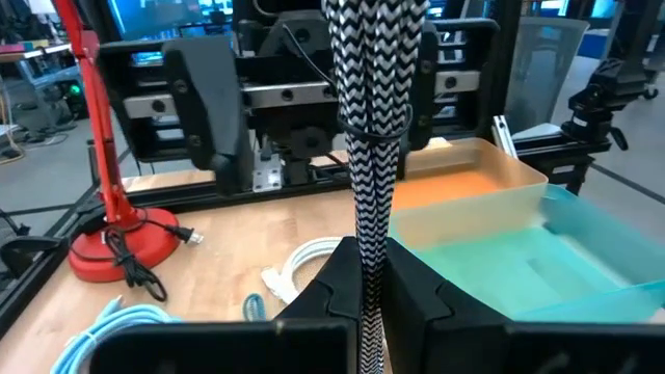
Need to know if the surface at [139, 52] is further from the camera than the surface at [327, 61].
nope
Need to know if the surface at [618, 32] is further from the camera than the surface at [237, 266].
yep
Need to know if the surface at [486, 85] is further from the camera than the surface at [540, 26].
nope
